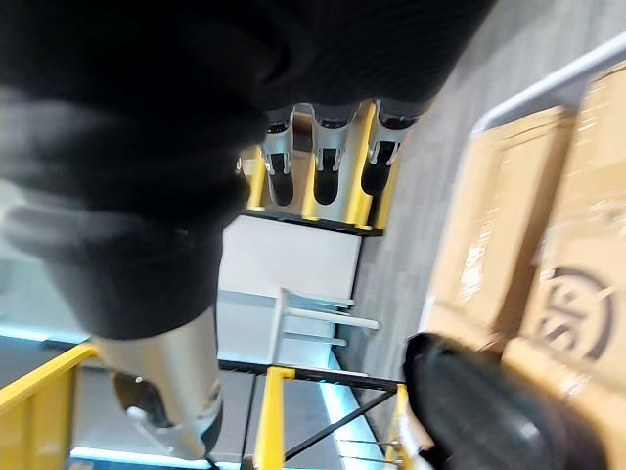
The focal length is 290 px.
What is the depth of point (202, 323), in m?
0.084
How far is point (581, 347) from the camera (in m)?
0.217
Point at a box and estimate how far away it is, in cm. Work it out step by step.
Position in the image: (483, 273)
Opposite edges: (471, 318), (525, 117)
Size in pixels = sqrt((525 - 471)**2 + (318 - 117)**2) = 208 px
Actual size ~ 25.1 cm
Distance = focal length * actual size / size in pixels = 290 * 25.1 / 208 = 35.0 cm
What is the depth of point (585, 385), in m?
0.210
